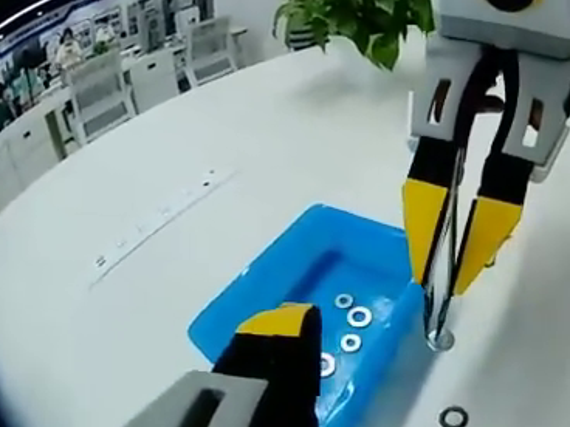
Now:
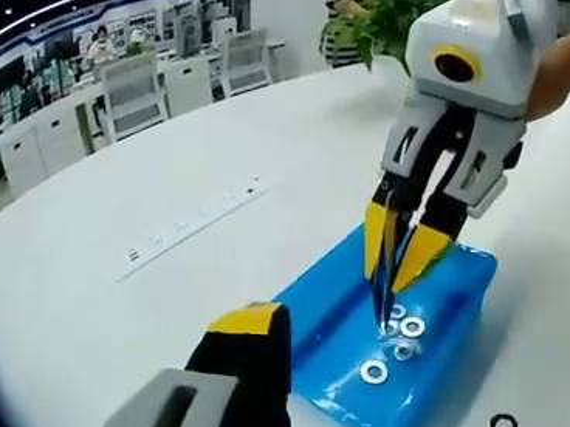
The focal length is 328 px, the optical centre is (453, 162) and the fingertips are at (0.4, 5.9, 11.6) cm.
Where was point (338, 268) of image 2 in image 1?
[285, 258]
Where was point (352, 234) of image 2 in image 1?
[298, 221]
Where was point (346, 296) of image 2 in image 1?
[298, 284]
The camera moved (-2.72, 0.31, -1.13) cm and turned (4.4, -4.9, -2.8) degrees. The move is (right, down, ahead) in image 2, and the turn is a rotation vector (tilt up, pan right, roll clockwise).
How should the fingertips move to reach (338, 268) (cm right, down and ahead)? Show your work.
Match in image 1: (285, 258)
Lens distortion: too large to triangulate
Depth ≈ 24.7 cm
Right of the camera ≈ -9.4 cm
Down from the camera ≈ 8.7 cm
Offset = (right, down, depth) - fingertips = (-9.4, 8.7, 24.7) - (0.4, 5.9, 11.6) = (-9.8, 2.8, 13.1) cm
Would closing now pinch that exact spot? no
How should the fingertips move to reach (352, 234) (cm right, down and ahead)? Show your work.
Match in image 1: (298, 221)
Lens distortion: too large to triangulate
Depth ≈ 26.2 cm
Right of the camera ≈ -8.5 cm
Down from the camera ≈ 6.1 cm
Offset = (right, down, depth) - fingertips = (-8.5, 6.1, 26.2) - (0.4, 5.9, 11.6) = (-8.9, 0.2, 14.6) cm
Would closing now pinch that exact spot? no
